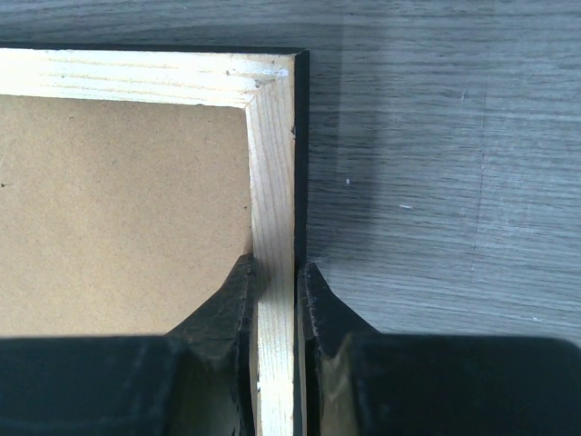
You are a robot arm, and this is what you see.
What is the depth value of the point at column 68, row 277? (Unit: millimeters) 183 millimeters.
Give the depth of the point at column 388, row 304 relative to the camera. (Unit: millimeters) 154 millimeters.
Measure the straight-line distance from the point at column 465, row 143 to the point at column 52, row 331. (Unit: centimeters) 21.4 centimeters.
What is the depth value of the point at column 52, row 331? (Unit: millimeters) 204 millimeters.
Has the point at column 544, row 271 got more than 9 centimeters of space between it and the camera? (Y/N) Y.
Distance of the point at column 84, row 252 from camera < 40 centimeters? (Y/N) Y.
